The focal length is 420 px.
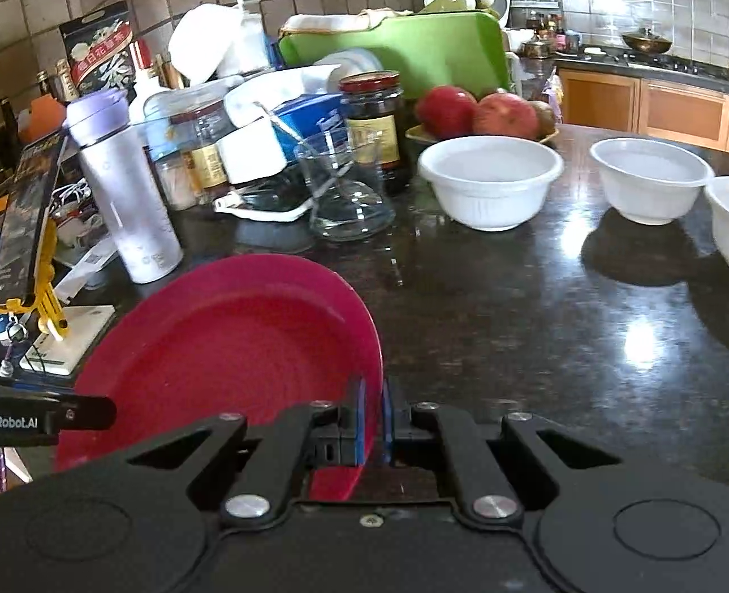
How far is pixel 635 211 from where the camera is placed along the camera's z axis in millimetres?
316

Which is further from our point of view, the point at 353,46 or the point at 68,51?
the point at 68,51

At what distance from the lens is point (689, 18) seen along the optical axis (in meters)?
1.670

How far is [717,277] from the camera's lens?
0.259m

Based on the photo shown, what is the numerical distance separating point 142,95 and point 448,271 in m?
0.505

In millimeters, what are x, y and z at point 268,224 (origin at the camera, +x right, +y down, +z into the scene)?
(-103, -77, 443)

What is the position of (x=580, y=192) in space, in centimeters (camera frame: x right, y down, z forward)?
(22.8, -10.9, 39.6)

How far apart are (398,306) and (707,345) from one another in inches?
8.93

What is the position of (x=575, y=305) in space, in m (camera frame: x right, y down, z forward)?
(0.148, 0.007, 0.272)

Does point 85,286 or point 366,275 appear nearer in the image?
point 366,275

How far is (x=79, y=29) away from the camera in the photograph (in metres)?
0.682

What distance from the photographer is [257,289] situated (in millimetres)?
209

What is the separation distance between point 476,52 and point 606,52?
2.267m

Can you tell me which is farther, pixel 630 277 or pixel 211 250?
pixel 211 250

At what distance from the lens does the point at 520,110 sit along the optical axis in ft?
1.418

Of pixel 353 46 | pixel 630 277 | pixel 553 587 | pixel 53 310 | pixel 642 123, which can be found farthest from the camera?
pixel 642 123

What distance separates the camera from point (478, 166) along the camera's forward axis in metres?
0.394

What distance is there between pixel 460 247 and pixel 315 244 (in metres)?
0.134

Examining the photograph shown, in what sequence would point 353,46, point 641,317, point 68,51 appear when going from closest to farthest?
point 641,317, point 353,46, point 68,51

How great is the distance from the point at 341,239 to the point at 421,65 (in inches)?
16.70

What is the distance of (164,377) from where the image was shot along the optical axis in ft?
0.626

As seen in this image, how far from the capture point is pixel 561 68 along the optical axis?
6.426ft

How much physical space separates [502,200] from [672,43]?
2935 millimetres
